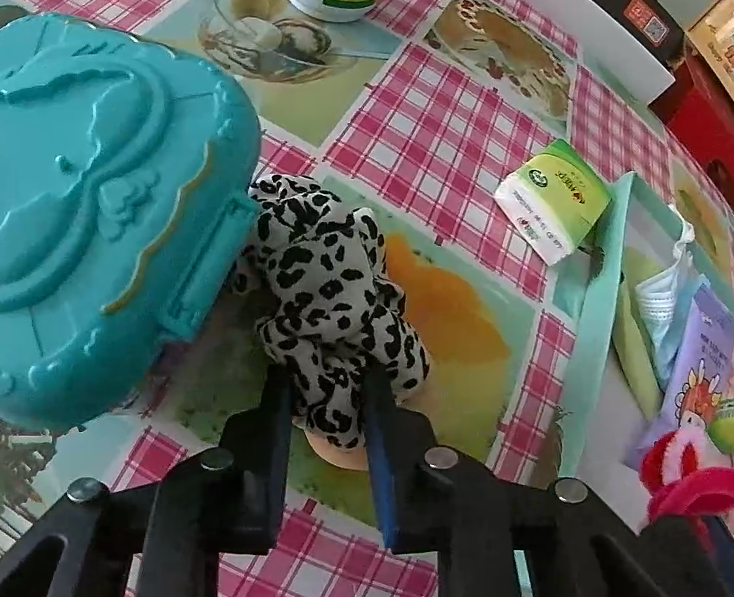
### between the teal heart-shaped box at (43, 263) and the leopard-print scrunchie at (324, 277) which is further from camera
leopard-print scrunchie

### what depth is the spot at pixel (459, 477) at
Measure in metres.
0.076

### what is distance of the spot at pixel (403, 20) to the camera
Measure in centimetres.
23.5

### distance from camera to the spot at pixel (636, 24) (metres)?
0.320

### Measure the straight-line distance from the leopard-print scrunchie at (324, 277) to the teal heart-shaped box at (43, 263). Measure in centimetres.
7.2

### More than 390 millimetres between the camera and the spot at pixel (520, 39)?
no

